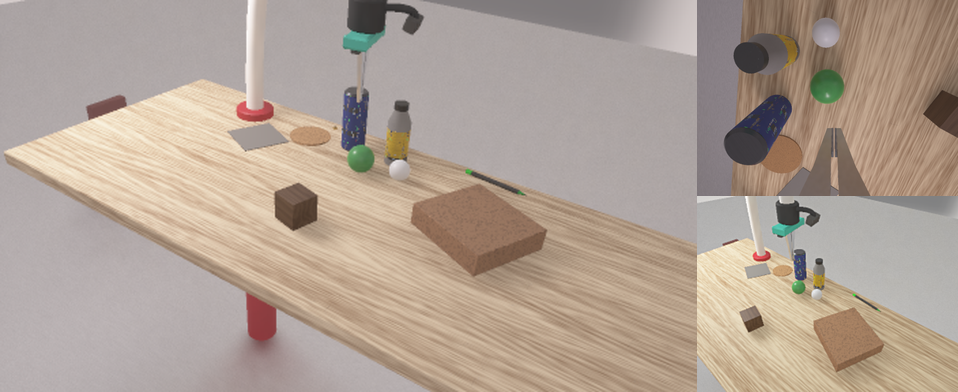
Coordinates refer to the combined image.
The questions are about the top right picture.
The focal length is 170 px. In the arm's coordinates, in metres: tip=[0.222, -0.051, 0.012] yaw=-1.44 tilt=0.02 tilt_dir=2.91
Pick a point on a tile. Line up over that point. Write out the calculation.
Tile: pixel (798, 184)
Spot straight below the gripper: (834, 96)
Offset right in the image: about -0.082 m
Offset up in the image: about -0.222 m
Image right, in the arm's axes = (cos(yaw), sin(yaw)) = (cos(-1.44), sin(-1.44)) = (0.130, -0.991)
Image up, in the arm's axes = (-sin(yaw), cos(yaw)) = (0.991, 0.130)
Move = offset right * image right + offset up * image up = -0.082 * (0.130, -0.991) + (-0.222) * (0.991, 0.130) = (-0.231, 0.052) m
Target = tip + move = (0.222, -0.051) + (-0.231, 0.052) = (-0.009, 0.001) m
Distance to move = sqrt((-0.231)^2 + 0.052^2) = 0.237 m
Lined up before moving (within 0.02 m)? 0.237 >= 0.02, so no
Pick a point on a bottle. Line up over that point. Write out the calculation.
Bottle: pixel (766, 53)
Spot straight below the gripper: (834, 96)
Offset right in the image: about -0.069 m
Offset up in the image: about 0.070 m
Image right, in the arm's axes = (cos(yaw), sin(yaw)) = (cos(-1.44), sin(-1.44)) = (0.130, -0.991)
Image up, in the arm's axes = (-sin(yaw), cos(yaw)) = (0.991, 0.130)
Move = offset right * image right + offset up * image up = -0.069 * (0.130, -0.991) + 0.070 * (0.991, 0.130) = (0.060, 0.077) m
Target = tip + move = (0.222, -0.051) + (0.060, 0.077) = (0.282, 0.026) m
Distance to move = sqrt(0.060^2 + 0.077^2) = 0.098 m
Lined up before moving (within 0.02 m)? 0.098 >= 0.02, so no
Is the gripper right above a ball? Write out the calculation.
Ball: pixel (827, 86)
Spot straight below the gripper: (834, 96)
Offset right in the image: about -0.011 m
Offset up in the image: about 0.017 m
Image right, in the arm's axes = (cos(yaw), sin(yaw)) = (cos(-1.44), sin(-1.44)) = (0.130, -0.991)
Image up, in the arm's axes = (-sin(yaw), cos(yaw)) = (0.991, 0.130)
Move = offset right * image right + offset up * image up = -0.011 * (0.130, -0.991) + 0.017 * (0.991, 0.130) = (0.015, 0.013) m
Target = tip + move = (0.222, -0.051) + (0.015, 0.013) = (0.237, -0.038) m
Distance to move = sqrt(0.015^2 + 0.013^2) = 0.01985 m
Lined up (within 0.02 m)? 0.01985 < 0.02, so yes
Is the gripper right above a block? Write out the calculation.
Block: pixel (944, 112)
Spot straight below the gripper: (834, 96)
Offset right in the image: about 0.176 m
Offset up in the image: about -0.032 m
Image right, in the arm's axes = (cos(yaw), sin(yaw)) = (cos(-1.44), sin(-1.44)) = (0.130, -0.991)
Image up, in the arm's axes = (-sin(yaw), cos(yaw)) = (0.991, 0.130)
Move = offset right * image right + offset up * image up = 0.176 * (0.130, -0.991) + (-0.032) * (0.991, 0.130) = (-0.009, -0.179) m
Target = tip + move = (0.222, -0.051) + (-0.009, -0.179) = (0.213, -0.230) m
Distance to move = sqrt((-0.009)^2 + (-0.179)^2) = 0.179 m
Lined up (within 0.02 m)? 0.179 >= 0.02, so no
